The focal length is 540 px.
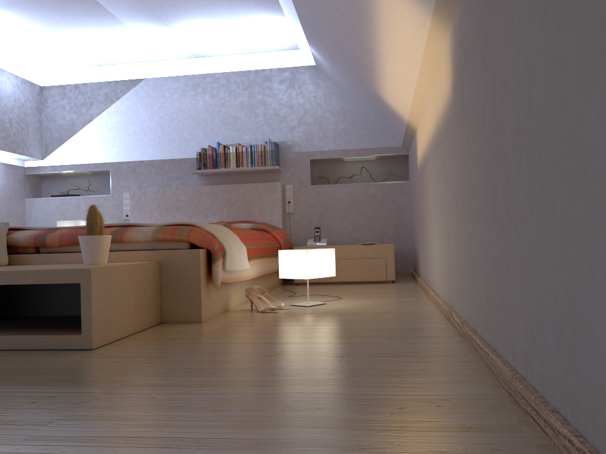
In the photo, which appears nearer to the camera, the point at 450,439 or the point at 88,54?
the point at 450,439

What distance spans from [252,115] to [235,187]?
0.79m

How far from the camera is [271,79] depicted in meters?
5.71

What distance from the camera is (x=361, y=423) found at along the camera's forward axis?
112 cm

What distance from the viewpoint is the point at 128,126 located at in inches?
233

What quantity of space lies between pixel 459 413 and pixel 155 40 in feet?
16.4

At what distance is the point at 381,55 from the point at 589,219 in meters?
2.77

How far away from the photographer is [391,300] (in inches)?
130

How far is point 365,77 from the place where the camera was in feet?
13.9

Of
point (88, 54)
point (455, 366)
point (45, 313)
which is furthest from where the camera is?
point (88, 54)

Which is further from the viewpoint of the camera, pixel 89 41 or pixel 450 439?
pixel 89 41

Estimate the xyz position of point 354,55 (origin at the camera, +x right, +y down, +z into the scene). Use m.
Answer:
(0.38, -1.25, 3.95)

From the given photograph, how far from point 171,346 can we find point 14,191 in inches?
187

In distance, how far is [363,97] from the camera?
5.01 meters

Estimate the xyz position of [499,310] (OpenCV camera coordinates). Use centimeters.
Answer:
(54, 23, 148)

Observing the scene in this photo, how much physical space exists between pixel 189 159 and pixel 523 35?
4.96m

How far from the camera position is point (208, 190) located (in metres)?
5.67

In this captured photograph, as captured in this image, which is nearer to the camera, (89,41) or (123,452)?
(123,452)

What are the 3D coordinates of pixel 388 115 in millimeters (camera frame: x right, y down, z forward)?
(748, -978, 4745)

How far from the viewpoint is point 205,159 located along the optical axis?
5587 millimetres

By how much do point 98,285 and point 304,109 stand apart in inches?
155

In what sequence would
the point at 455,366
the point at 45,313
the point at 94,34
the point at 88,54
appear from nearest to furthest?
the point at 455,366 < the point at 45,313 < the point at 94,34 < the point at 88,54

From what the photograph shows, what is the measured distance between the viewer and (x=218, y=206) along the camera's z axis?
566 centimetres
